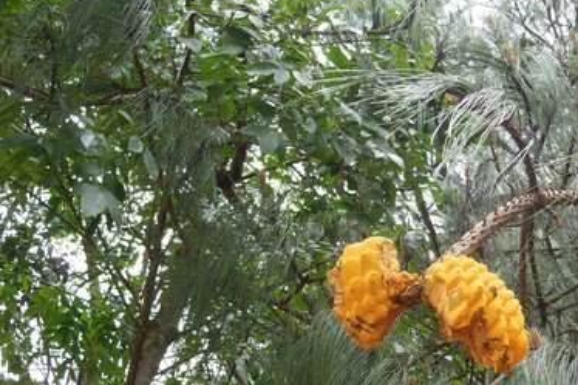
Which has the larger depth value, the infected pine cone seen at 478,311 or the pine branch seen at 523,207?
the pine branch
